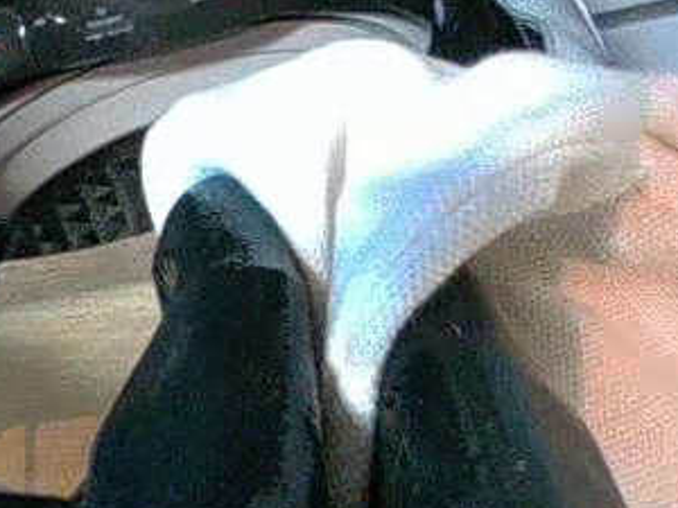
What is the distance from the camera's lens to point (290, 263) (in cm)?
7.5

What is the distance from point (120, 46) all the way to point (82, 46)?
0.032 metres

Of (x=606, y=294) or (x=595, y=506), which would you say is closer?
(x=595, y=506)

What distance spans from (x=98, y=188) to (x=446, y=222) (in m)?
0.679

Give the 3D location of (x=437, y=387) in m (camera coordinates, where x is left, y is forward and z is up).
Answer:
(-0.007, 0.066, -0.009)

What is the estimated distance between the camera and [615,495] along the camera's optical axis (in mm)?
68

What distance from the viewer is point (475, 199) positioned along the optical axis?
0.074 metres

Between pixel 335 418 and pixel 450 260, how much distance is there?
15 millimetres

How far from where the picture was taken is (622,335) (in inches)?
4.31

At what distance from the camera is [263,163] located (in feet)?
0.290

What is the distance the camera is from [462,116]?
0.286ft

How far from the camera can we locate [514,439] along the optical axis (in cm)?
6.4

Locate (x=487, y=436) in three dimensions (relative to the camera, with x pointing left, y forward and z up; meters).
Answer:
(-0.010, 0.064, -0.012)

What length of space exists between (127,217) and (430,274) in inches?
25.52

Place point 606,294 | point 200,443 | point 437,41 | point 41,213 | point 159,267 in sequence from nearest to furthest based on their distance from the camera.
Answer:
point 200,443
point 159,267
point 606,294
point 437,41
point 41,213

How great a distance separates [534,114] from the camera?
0.087m

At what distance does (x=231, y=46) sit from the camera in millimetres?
756

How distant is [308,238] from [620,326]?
0.049 m

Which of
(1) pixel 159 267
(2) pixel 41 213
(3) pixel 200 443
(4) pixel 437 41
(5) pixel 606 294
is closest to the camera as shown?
(3) pixel 200 443

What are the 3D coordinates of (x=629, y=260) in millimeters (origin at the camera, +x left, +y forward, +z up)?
(-34, 111, 0)

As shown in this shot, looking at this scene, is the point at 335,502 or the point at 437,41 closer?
the point at 335,502

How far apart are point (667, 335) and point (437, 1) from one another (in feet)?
1.531
